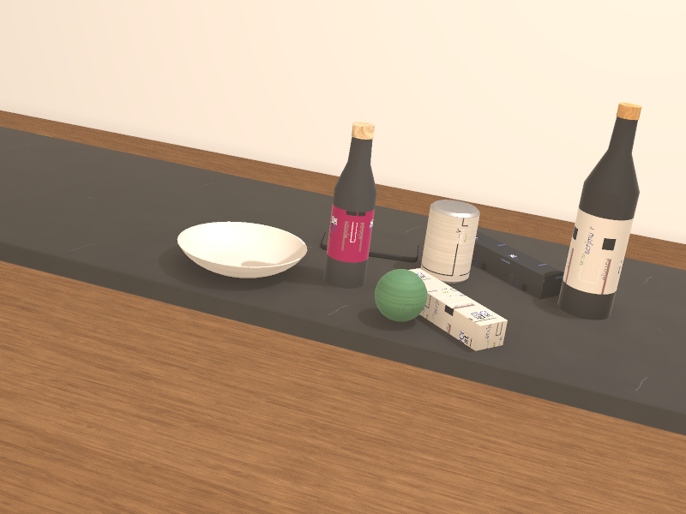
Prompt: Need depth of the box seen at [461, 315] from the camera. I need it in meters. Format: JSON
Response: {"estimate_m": 1.17}

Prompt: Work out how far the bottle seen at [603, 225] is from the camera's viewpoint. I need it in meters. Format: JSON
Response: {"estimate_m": 1.25}

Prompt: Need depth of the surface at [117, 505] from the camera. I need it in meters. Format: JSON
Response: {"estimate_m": 2.17}

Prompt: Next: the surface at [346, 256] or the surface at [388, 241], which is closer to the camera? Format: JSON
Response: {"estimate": "surface at [346, 256]"}

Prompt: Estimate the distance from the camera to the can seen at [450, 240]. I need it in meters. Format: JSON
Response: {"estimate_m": 1.34}

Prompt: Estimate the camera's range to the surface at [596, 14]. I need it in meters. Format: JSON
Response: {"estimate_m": 4.46}

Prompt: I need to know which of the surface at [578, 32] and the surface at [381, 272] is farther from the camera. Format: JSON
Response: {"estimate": "surface at [578, 32]"}

